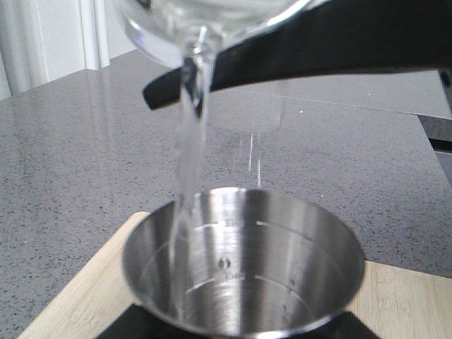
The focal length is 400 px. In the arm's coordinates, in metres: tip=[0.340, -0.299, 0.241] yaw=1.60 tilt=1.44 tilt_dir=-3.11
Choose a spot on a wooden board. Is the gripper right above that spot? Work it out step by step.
Wooden board: at (440, 322)
Spot straight below the gripper: (236, 295)
Error right in the image ≈ 0.137 m
Error up in the image ≈ 0.100 m (measured in the arm's xy plane; from this camera angle, the point appears below the landing spot)
Image right, in the arm's axes = (cos(yaw), sin(yaw)) = (cos(1.60), sin(1.60)) = (-0.029, 1.000)
Image up, in the arm's axes = (-sin(yaw), cos(yaw)) = (-1.000, -0.029)
Move = error right × image right + error up × image up = 0.137 × (-0.029, 1.000) + 0.100 × (-1.000, -0.029) = (-0.104, 0.134) m
Goal = tip + move = (0.340, -0.299) + (-0.104, 0.134) = (0.236, -0.165) m
Distance to move = √((-0.104)² + 0.134²) = 0.170 m
Lined up (within 0.02 m)? 0.170 ≥ 0.02, so no
